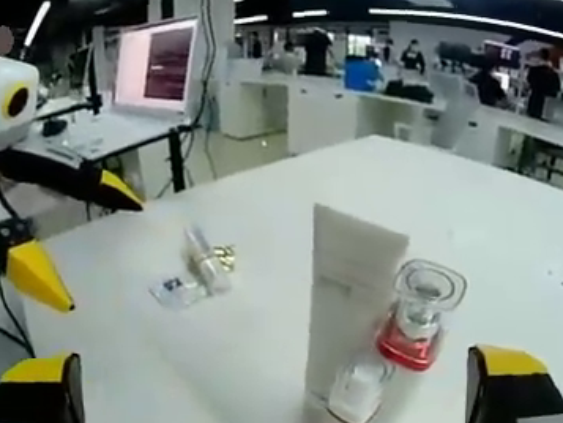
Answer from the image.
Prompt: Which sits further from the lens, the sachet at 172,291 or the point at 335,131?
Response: I'd go with the point at 335,131.

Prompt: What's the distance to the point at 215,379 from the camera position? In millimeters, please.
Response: About 286mm.

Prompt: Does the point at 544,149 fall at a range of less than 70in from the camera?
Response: No

